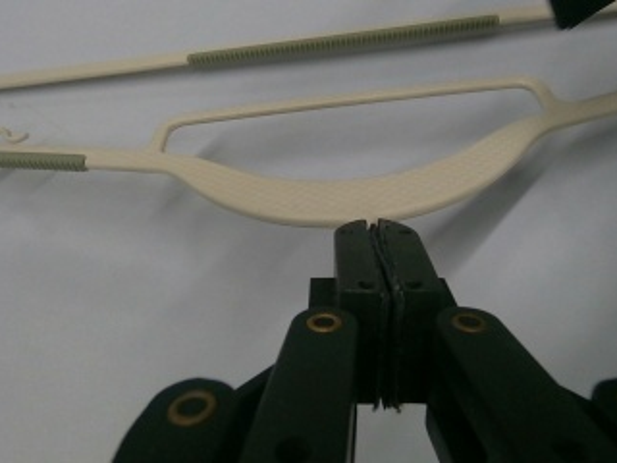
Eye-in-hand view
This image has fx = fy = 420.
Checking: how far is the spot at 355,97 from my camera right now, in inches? 7.6 inches
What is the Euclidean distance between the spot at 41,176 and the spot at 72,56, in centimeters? 7.3 centimeters
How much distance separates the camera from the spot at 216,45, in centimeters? 22.0 centimeters
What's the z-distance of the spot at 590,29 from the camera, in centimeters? 19.3 centimeters
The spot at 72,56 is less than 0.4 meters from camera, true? yes
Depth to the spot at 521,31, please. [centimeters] 19.8 centimeters
